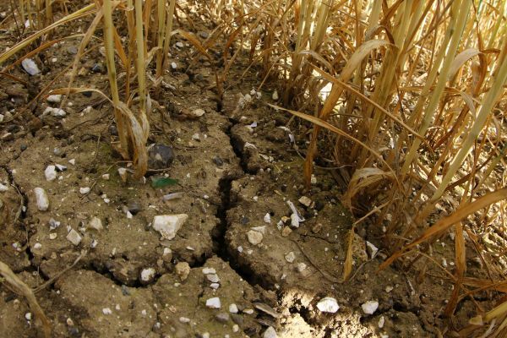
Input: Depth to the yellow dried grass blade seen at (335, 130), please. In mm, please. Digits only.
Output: 449
